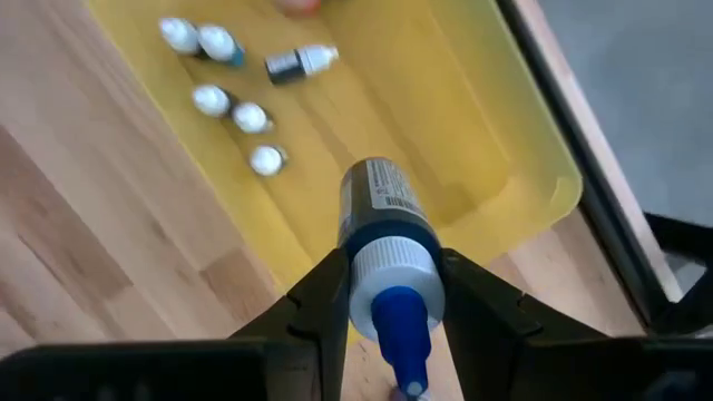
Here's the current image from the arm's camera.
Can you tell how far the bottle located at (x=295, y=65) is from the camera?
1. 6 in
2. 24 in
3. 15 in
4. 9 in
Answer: 4
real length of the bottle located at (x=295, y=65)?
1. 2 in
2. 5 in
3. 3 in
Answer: 1
